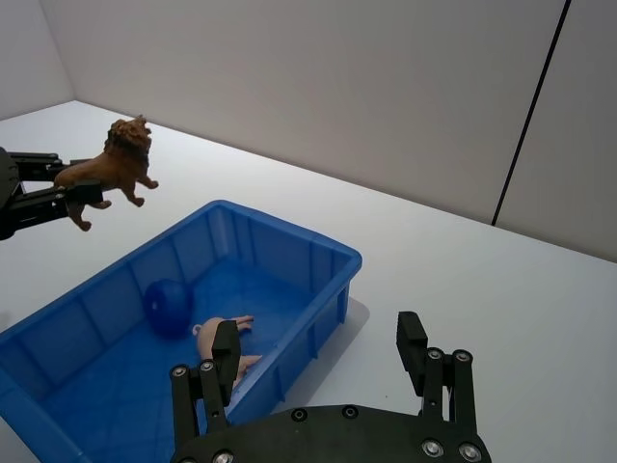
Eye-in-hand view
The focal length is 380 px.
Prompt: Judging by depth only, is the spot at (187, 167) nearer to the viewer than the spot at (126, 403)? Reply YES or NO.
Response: NO.

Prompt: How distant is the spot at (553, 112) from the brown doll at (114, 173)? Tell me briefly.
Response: That's roughly 42.5 centimeters.

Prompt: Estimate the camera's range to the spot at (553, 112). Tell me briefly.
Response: That's 38.7 centimeters.

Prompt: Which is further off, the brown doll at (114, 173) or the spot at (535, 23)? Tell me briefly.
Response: I think the spot at (535, 23).

